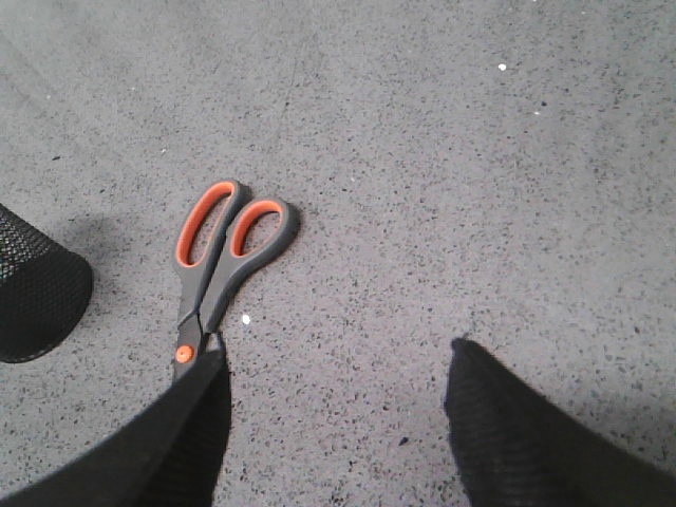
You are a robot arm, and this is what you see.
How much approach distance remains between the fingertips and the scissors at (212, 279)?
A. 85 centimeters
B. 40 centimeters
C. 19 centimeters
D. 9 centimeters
C
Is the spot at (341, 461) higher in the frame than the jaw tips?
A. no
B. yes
A
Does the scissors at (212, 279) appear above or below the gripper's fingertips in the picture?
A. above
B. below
A
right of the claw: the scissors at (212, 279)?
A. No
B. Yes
A
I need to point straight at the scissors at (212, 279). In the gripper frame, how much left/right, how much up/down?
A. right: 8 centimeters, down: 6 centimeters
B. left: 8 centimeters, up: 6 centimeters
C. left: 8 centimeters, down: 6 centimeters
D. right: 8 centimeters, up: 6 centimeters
C
